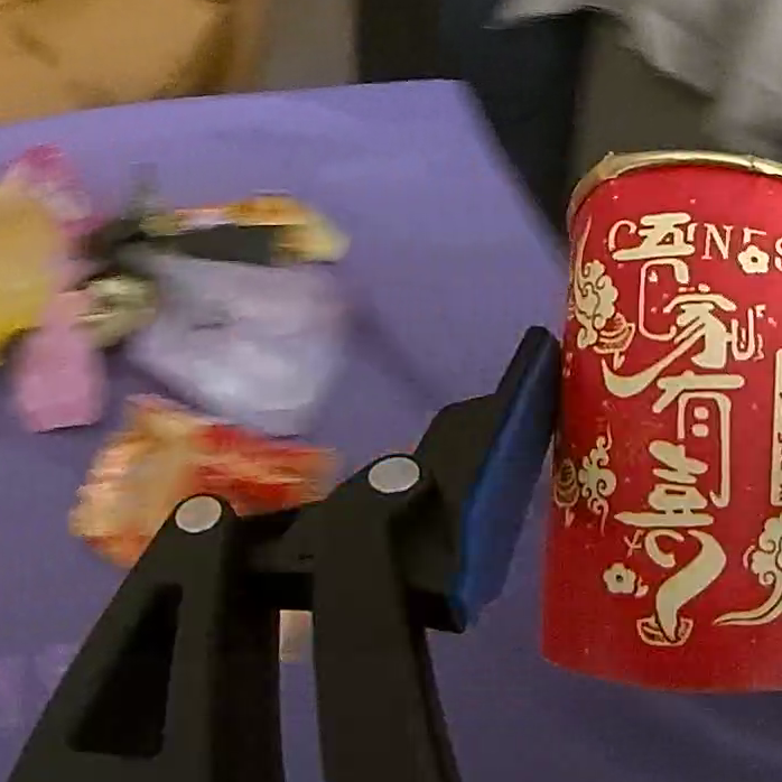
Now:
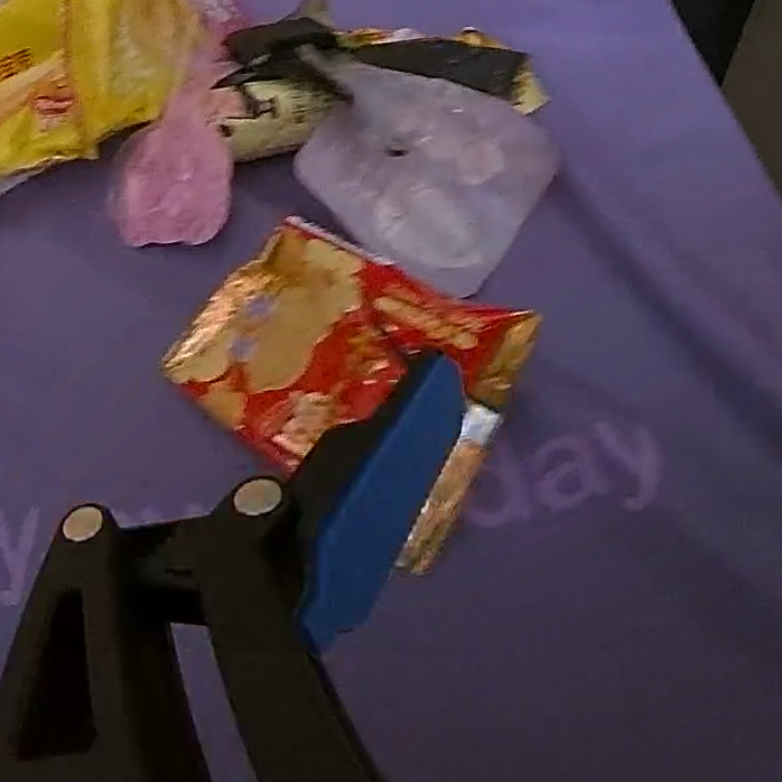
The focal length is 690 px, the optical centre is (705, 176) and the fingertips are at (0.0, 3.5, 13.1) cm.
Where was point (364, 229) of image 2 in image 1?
[201, 393]
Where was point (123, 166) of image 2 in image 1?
[18, 368]
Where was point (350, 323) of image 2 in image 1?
[196, 475]
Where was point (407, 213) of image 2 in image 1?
[234, 372]
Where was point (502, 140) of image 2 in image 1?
[298, 294]
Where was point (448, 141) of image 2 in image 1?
[254, 303]
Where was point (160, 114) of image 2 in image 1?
[37, 319]
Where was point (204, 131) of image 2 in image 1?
[70, 329]
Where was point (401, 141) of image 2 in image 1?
[217, 312]
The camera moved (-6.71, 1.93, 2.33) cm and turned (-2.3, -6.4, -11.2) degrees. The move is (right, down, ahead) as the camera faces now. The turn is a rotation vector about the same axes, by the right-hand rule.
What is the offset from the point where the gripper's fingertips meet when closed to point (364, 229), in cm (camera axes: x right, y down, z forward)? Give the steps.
Same point in image 1: (201, 393)
Lens distortion: too large to triangulate
Depth ≈ 19.3 cm
Right of the camera ≈ -10.5 cm
Down from the camera ≈ 1.6 cm
From the fingertips = (right, down, depth) − fingertips = (-10.5, 1.6, 19.3) − (0.0, 3.5, 13.1) = (-10.5, -1.9, 6.2) cm
Between the fingers? no
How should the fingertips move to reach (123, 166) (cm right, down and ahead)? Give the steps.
Same point in image 1: (18, 368)
Lens distortion: too large to triangulate
Depth ≈ 16.0 cm
Right of the camera ≈ -18.4 cm
Down from the camera ≈ -0.3 cm
From the fingertips = (right, down, depth) − fingertips = (-18.4, -0.3, 16.0) − (0.0, 3.5, 13.1) = (-18.4, -3.8, 2.9) cm
Between the fingers? no
